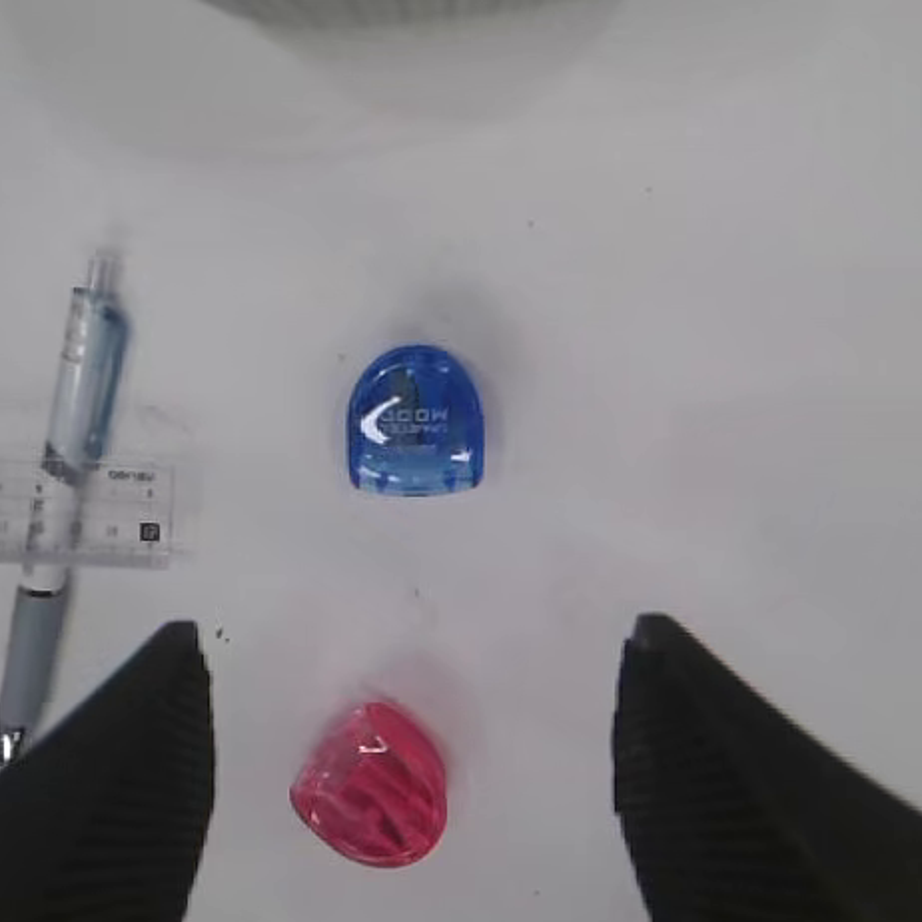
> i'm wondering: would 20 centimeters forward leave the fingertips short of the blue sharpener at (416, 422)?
No
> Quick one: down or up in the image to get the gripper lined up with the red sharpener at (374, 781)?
down
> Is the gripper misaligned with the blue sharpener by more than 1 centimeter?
Yes
